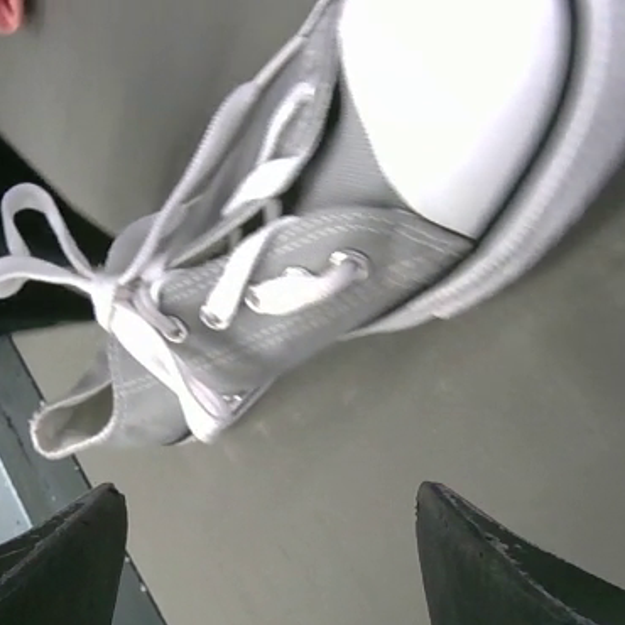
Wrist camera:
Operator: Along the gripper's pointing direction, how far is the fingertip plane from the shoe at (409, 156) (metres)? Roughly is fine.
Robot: 0.06 m or so.
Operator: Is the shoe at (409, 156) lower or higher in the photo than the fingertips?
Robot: The shoe at (409, 156) is higher in the photo.
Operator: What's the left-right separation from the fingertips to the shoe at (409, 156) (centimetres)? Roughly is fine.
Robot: About 3 cm to the right.
